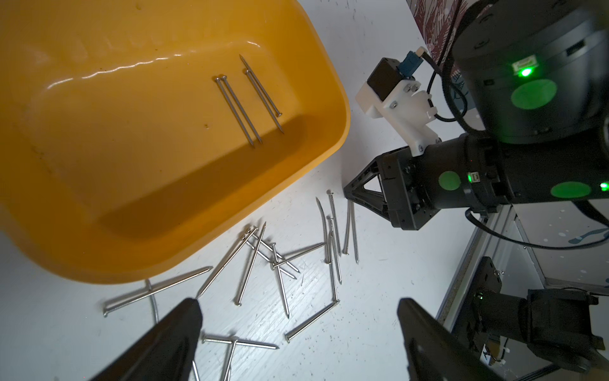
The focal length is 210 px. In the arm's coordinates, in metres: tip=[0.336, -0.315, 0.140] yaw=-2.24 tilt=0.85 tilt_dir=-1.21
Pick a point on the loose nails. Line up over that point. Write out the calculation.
Loose nails: at (250, 264)
Going straight down, the gripper lands at: (234, 272)
Error right in the picture ≈ 0.013 m
Error up in the picture ≈ 0.006 m
Picture right, in the arm's axes = (cos(yaw), sin(yaw)) = (cos(-2.24), sin(-2.24)) = (-0.620, -0.784)
Picture up, in the arm's axes = (-sin(yaw), cos(yaw)) = (0.784, -0.620)
Move = error right * picture right + error up * picture up = 0.013 * (-0.620, -0.784) + 0.006 * (0.784, -0.620) = (-0.003, -0.014) m
Target = tip + move = (0.336, -0.315) + (-0.003, -0.014) = (0.333, -0.329) m
Length of the move = sqrt((-0.003)^2 + (-0.014)^2) = 0.014 m
Lined up already (within 0.02 m)? 0.014 < 0.02, so yes
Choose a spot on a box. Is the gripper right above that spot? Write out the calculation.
Box: at (147, 132)
Going straight down, the gripper lands at: (234, 272)
Error right in the picture ≈ -0.081 m
Error up in the picture ≈ 0.112 m
Picture right, in the arm's axes = (cos(yaw), sin(yaw)) = (cos(-2.24), sin(-2.24)) = (-0.620, -0.784)
Picture up, in the arm's axes = (-sin(yaw), cos(yaw)) = (0.784, -0.620)
Move = error right * picture right + error up * picture up = -0.081 * (-0.620, -0.784) + 0.112 * (0.784, -0.620) = (0.138, -0.006) m
Target = tip + move = (0.336, -0.315) + (0.138, -0.006) = (0.474, -0.321) m
Length of the move = sqrt(0.138^2 + (-0.006)^2) = 0.138 m
Lined up (within 0.02 m)? 0.138 >= 0.02, so no
